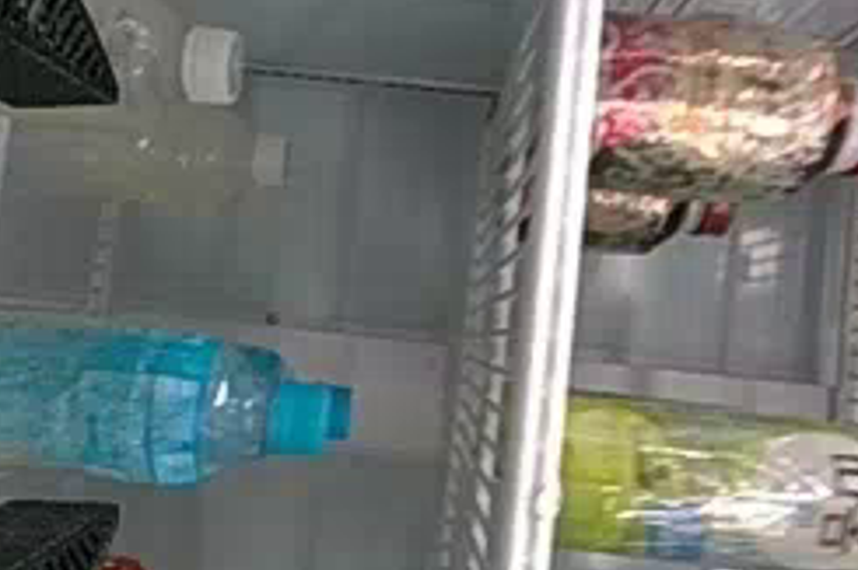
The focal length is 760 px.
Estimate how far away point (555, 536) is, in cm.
26.3
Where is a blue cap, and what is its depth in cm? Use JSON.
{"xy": [313, 407], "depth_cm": 30.8}
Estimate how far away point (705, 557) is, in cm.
26.3
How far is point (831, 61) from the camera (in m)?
0.262
